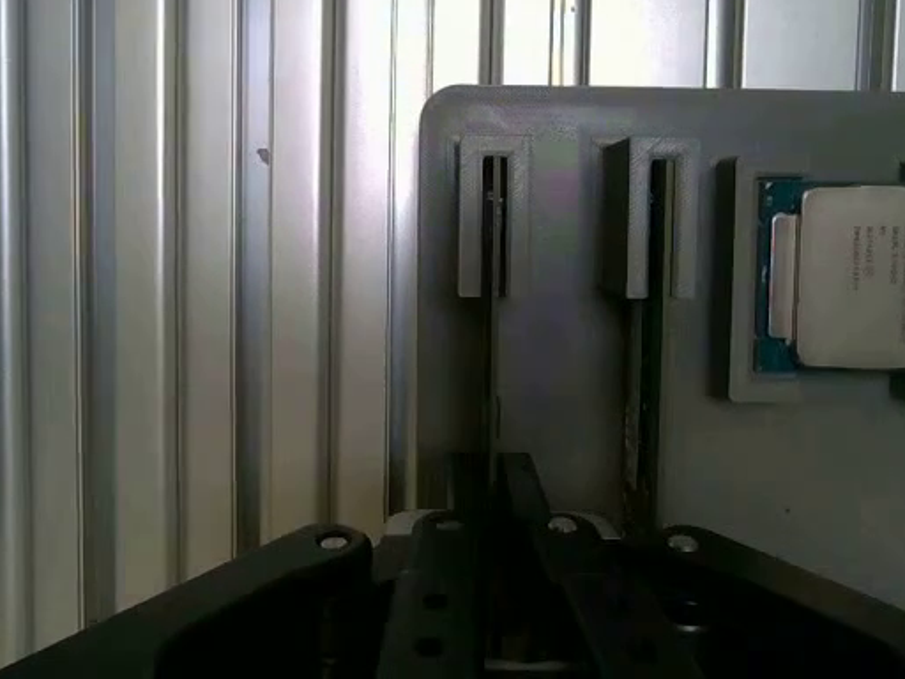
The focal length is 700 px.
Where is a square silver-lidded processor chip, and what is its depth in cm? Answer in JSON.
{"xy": [872, 276], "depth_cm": 15.8}
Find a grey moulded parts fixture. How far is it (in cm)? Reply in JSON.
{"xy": [578, 361], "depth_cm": 17.2}
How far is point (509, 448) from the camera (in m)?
0.173
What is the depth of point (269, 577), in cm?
9.0
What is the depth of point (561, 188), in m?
0.170
